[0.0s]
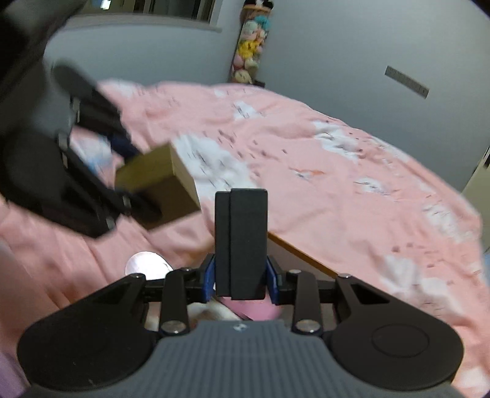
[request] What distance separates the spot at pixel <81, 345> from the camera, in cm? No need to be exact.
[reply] 4 centimetres
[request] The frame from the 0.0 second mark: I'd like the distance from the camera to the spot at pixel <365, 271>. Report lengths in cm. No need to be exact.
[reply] 35 centimetres
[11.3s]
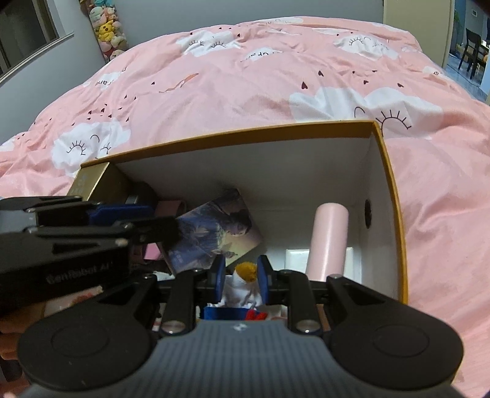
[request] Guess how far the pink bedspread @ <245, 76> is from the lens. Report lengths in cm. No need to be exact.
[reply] 36 centimetres
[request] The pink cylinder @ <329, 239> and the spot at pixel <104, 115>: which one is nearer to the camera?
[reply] The pink cylinder @ <329, 239>
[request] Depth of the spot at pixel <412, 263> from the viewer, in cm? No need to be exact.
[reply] 13 centimetres
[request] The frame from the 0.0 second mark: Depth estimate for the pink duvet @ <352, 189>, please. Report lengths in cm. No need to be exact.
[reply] 62 centimetres
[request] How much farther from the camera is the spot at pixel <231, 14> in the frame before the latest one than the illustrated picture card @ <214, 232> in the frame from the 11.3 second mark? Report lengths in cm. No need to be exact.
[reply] 140 centimetres
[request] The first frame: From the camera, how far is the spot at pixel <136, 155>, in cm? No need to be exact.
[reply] 18 centimetres
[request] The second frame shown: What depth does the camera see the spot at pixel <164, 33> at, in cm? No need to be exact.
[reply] 157 centimetres
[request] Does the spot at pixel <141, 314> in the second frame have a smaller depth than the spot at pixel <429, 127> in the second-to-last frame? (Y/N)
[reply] Y
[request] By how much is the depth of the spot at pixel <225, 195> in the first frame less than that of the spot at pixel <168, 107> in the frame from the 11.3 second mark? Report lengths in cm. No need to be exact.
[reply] 20 centimetres
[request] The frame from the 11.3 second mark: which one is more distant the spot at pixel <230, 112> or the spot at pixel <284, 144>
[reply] The spot at pixel <230, 112>
